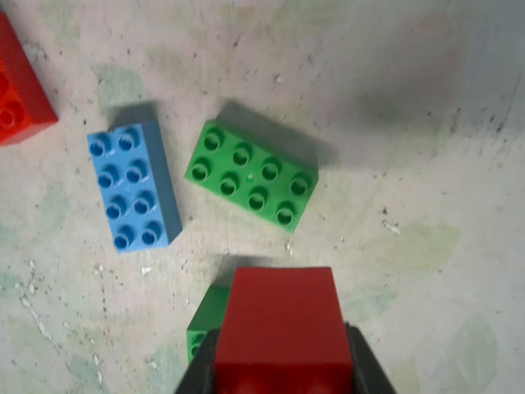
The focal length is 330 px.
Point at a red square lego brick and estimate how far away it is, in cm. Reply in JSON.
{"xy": [282, 354], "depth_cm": 7.3}
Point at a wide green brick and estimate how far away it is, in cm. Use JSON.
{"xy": [210, 315], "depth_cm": 18.2}
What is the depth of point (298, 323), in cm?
8.3
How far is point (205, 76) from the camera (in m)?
0.189
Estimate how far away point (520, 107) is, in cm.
17.3
